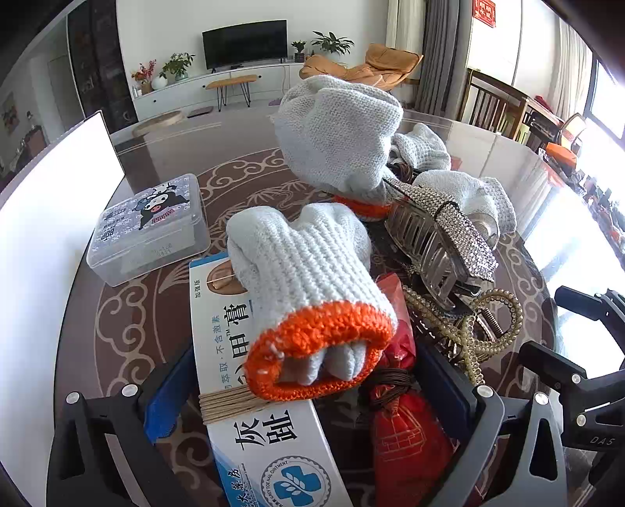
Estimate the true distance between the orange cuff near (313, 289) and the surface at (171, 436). 106 millimeters
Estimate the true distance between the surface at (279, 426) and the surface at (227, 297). 58 millimeters
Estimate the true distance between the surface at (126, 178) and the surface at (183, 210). 203 millimeters
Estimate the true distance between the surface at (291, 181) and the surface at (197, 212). 95 millimeters
